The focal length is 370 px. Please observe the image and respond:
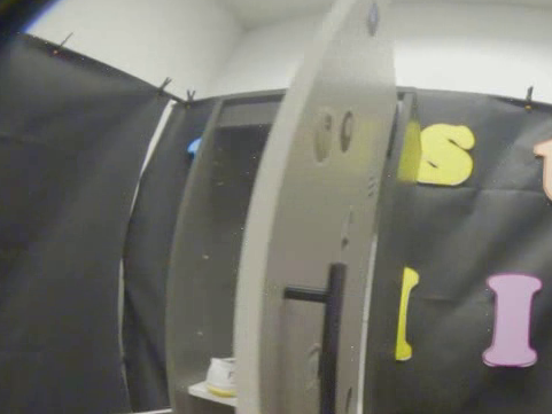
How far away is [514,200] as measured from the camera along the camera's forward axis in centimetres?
92.3

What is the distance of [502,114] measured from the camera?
3.432 ft

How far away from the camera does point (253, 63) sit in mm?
1829

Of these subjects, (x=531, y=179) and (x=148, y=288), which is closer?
(x=531, y=179)

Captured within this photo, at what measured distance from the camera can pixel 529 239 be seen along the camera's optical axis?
87.3 centimetres

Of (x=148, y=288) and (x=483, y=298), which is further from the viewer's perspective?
(x=148, y=288)

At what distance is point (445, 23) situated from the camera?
1.56 meters

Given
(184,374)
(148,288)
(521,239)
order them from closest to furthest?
(184,374), (521,239), (148,288)

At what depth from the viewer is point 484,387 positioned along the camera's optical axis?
2.662ft

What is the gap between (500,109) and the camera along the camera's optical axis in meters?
1.05

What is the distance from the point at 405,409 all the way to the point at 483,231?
0.69 meters

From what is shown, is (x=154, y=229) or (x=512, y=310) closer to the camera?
(x=512, y=310)

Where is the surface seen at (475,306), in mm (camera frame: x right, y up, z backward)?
(565, -326, -906)

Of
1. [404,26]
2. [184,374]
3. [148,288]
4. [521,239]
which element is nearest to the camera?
[184,374]

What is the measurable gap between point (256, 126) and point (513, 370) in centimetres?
100.6

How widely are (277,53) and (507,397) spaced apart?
2.02 metres

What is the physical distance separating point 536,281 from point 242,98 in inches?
37.51

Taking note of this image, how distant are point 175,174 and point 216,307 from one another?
798mm

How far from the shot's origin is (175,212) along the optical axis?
1355mm

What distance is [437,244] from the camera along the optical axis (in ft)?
3.35

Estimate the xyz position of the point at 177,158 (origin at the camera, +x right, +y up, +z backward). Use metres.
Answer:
(-0.424, 0.235, -1.452)

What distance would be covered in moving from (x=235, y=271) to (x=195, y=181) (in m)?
0.27

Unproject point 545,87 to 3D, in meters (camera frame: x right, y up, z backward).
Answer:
(1.008, 0.659, -1.190)
